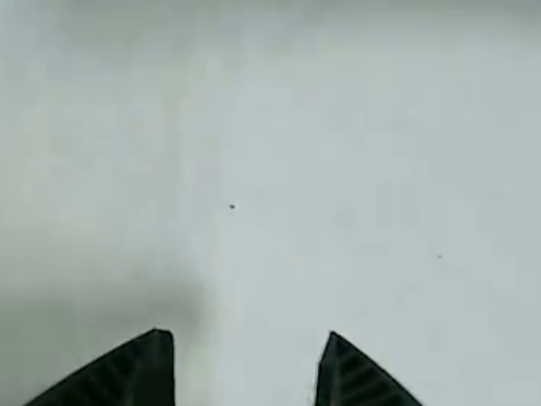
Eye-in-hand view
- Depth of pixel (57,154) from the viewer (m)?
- 0.138 m
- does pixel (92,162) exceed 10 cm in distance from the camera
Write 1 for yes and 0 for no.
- 1
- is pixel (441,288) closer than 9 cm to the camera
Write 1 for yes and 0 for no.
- 0
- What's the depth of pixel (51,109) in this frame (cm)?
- 13.9 cm
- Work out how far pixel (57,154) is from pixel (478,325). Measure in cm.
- 10.9 cm
